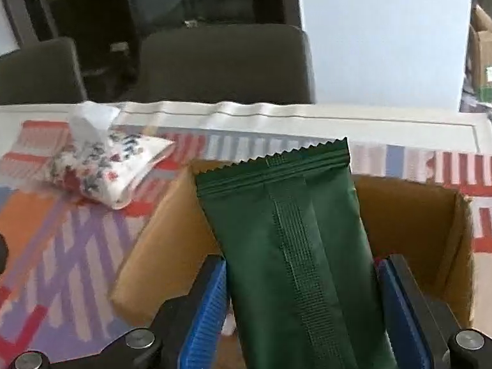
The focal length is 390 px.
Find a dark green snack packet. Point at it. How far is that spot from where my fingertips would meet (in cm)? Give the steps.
Where the fingertips would meet: at (307, 266), depth ~ 12.9 cm
Dark green snack packet: at (308, 281), depth ~ 11.3 cm
Forward = object depth - fingertip depth = 11.3 - 12.9 = -1.6 cm
Right of the fingertips ~ 0.0 cm
Down from the fingertips ~ 0.0 cm
Distance = sqrt(forward**2 + right**2 + down**2) = sqrt((-1.6)**2 + 0.0**2 + 0.0**2) = 1.6 cm
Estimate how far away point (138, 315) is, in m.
0.221
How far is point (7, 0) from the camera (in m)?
1.452
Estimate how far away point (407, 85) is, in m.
1.429
